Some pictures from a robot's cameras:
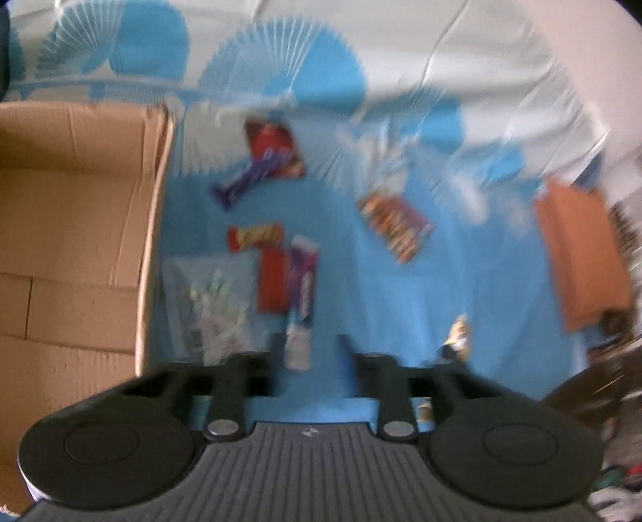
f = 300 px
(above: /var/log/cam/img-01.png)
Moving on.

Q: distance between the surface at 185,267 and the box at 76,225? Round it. Close to 6 inches.
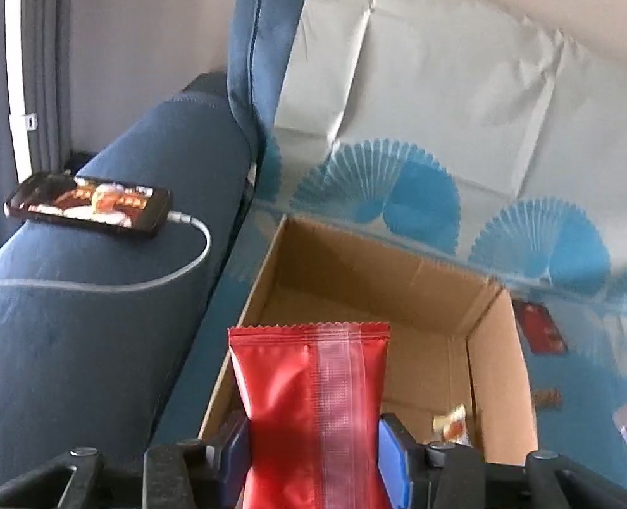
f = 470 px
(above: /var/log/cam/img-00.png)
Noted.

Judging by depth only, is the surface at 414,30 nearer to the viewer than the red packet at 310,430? No.
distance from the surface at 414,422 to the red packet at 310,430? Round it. Estimated: 15 inches.
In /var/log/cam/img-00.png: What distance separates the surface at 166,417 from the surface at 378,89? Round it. Around 21 inches.
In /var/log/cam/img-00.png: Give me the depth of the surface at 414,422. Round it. Somewhere near 19 inches.
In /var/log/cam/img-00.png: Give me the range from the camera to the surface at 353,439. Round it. Depth: 6 inches.
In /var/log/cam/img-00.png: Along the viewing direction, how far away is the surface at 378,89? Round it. Its depth is about 27 inches.
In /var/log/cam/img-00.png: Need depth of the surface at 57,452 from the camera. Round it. 10 inches.
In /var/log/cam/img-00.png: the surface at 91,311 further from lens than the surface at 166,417 No.
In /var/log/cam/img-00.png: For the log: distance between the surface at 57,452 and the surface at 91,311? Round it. ~5 inches
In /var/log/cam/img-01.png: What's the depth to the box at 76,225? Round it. Its depth is about 10 inches.
